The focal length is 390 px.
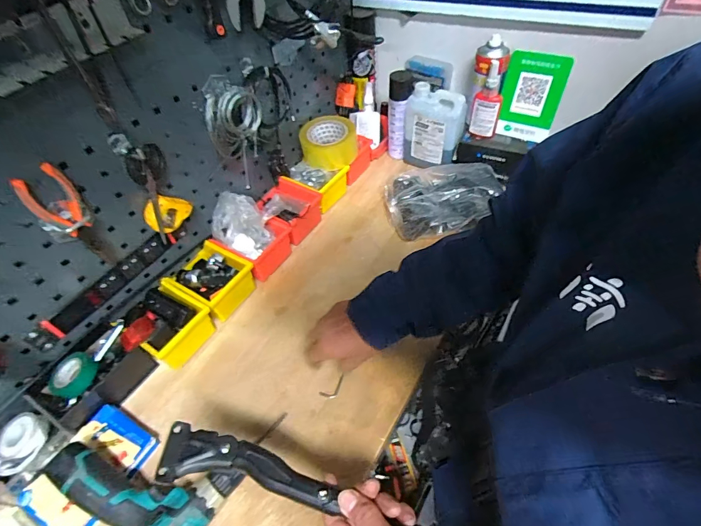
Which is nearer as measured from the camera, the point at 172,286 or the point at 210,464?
the point at 210,464

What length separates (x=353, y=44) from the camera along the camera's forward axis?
33.29 inches

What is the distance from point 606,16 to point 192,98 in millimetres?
691

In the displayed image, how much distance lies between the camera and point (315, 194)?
792 mm

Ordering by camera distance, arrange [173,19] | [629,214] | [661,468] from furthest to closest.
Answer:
[173,19] > [629,214] > [661,468]

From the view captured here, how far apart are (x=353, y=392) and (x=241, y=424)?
6.73 inches

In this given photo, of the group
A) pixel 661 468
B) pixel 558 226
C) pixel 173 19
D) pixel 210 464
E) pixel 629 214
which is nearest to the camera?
pixel 661 468

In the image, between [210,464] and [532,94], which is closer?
[210,464]

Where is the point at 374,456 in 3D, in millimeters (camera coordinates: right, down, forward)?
(33, 270, 538)

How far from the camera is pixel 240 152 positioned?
0.715m

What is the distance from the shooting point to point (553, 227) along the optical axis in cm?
29.4

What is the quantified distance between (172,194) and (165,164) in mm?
53

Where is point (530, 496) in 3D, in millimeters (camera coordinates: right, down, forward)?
(119, 155, 255)

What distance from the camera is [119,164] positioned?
0.560m

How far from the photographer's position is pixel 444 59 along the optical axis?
2.743ft

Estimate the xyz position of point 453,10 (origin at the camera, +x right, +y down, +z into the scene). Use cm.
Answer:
(20.1, -49.3, 76.0)

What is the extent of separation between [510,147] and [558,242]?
61.4 cm

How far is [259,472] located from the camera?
393 millimetres

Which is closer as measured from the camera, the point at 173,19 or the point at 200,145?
the point at 173,19

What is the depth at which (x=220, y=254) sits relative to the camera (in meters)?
0.695

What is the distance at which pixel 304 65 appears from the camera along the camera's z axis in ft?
2.661

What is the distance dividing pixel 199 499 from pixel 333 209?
574mm

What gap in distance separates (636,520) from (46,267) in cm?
66.5
